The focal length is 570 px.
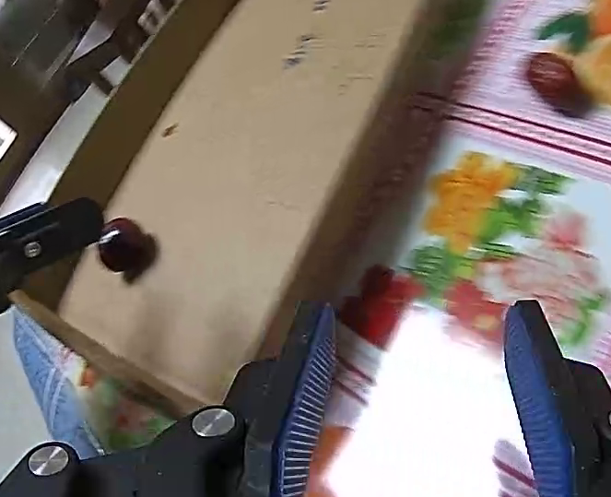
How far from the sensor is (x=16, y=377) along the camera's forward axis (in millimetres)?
1916

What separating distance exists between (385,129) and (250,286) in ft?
0.297

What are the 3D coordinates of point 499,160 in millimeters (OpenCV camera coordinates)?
(78, -35, 217)

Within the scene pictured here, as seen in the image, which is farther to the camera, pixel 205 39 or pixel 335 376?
pixel 205 39

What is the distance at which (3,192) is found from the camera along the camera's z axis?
2879 millimetres

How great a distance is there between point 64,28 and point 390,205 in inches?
124.72

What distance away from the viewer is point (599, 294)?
16.9 centimetres

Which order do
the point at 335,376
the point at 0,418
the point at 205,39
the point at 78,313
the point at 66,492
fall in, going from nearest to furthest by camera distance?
the point at 66,492, the point at 335,376, the point at 78,313, the point at 205,39, the point at 0,418

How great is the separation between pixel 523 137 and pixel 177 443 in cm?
18.8

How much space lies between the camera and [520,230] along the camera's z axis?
0.649 feet

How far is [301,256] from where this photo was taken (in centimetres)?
19.7

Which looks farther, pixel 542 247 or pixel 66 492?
pixel 542 247

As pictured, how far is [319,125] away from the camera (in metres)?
0.279

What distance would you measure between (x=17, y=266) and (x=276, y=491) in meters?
0.139

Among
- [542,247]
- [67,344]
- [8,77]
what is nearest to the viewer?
[542,247]

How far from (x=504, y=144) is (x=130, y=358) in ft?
0.672

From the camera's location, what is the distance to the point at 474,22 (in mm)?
263

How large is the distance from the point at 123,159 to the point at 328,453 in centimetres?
24.3

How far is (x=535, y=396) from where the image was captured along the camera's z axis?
90 millimetres

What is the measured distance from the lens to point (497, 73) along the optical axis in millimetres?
238

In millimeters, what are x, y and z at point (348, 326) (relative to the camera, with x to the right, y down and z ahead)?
(16, 31, 221)

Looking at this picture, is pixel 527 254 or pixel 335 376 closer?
pixel 527 254

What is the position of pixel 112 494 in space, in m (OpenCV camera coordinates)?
(-0.028, 0.035, 0.073)
